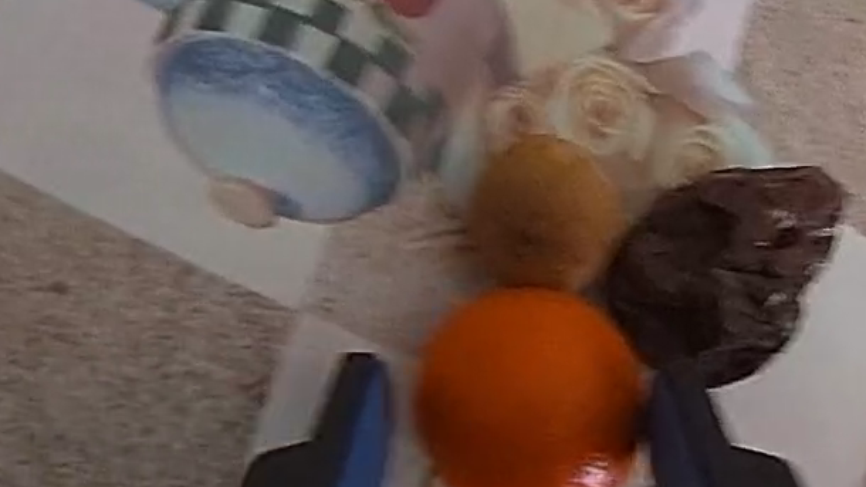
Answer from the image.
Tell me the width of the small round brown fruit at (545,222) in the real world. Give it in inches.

0.9 in

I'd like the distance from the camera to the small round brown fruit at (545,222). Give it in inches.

5.2 in

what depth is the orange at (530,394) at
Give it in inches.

4.4 in

